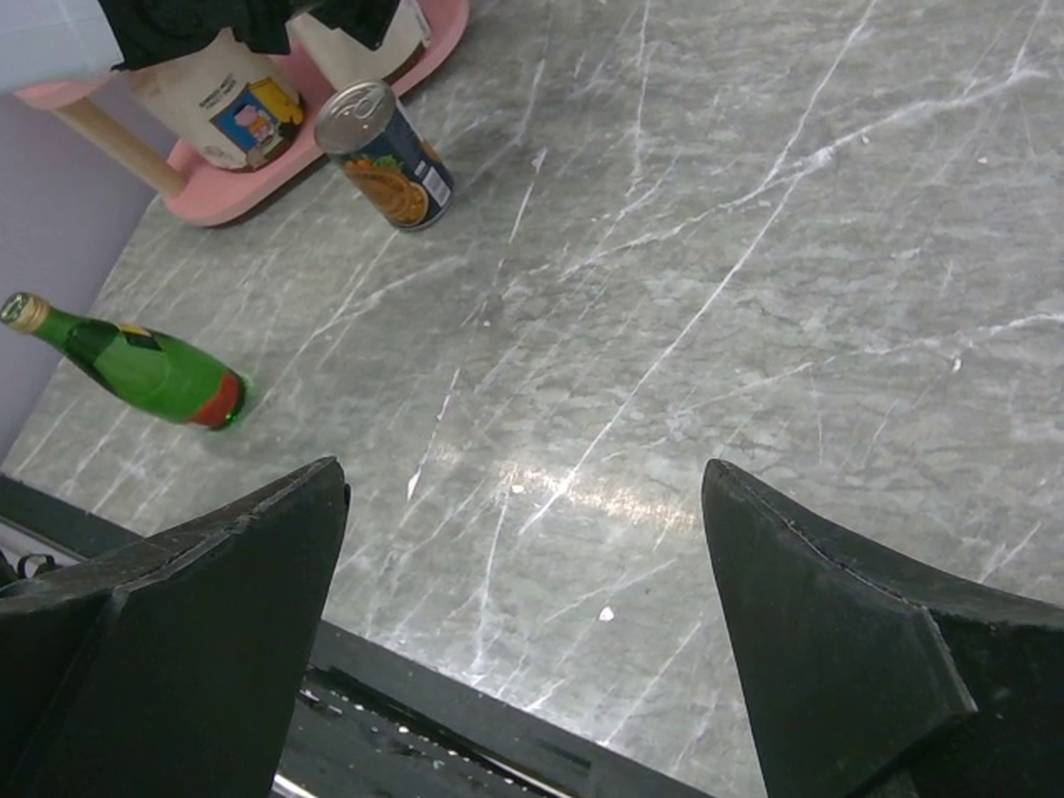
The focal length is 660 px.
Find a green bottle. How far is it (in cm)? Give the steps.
Position in the image: (168, 378)
Edge pixels: (108, 390), (135, 326)
Apparent size = √((135 − 108)² + (390 − 326)²) = 69 px
True size ≈ 5.4 cm
Distance from the camera = focal length × true size / apparent size = 660 × 5.4 / 69 = 51.7 cm
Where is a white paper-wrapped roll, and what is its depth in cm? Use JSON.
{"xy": [223, 95], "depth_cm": 59.6}
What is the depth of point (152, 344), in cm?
51.2
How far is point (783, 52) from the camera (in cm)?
53.0
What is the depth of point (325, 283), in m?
0.615
